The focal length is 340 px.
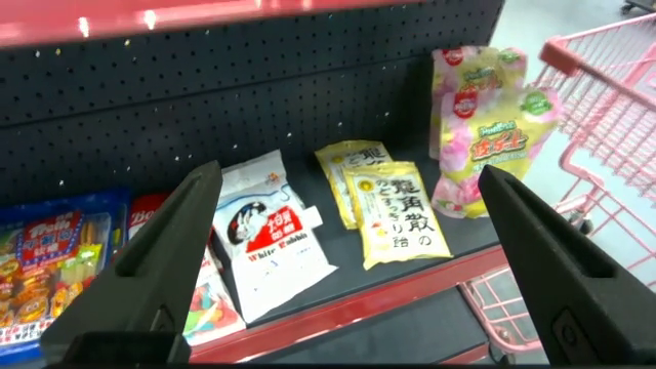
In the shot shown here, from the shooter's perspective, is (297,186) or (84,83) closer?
(84,83)

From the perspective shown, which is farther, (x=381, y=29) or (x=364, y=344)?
(x=364, y=344)

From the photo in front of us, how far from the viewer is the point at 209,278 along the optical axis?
0.438 meters

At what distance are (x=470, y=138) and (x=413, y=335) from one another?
1.767 feet

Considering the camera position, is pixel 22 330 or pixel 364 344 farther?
pixel 364 344

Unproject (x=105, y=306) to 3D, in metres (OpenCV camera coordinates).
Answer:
(-0.046, 0.024, 0.069)

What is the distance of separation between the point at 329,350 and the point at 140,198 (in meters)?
0.522

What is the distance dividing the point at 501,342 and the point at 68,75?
0.972 metres

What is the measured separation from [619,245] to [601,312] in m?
1.450

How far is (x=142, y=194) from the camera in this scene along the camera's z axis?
22.56 inches

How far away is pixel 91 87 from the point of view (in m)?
0.439

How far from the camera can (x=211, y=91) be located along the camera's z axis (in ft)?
1.632

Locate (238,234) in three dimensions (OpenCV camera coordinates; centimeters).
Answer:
(-12.3, 6.1, 46.8)

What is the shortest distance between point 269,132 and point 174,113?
0.150 meters

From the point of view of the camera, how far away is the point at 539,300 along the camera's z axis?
91 millimetres

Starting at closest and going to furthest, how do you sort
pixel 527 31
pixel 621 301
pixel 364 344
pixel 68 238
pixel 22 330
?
1. pixel 621 301
2. pixel 22 330
3. pixel 68 238
4. pixel 364 344
5. pixel 527 31

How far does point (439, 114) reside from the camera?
23.27 inches

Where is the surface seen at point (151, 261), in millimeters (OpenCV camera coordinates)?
(-43, 18, 83)

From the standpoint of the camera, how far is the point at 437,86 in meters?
0.572

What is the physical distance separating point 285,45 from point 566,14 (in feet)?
10.952

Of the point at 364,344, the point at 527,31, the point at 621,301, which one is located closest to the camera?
the point at 621,301

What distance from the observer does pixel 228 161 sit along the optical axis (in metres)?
0.589

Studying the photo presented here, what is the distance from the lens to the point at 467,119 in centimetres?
46.1
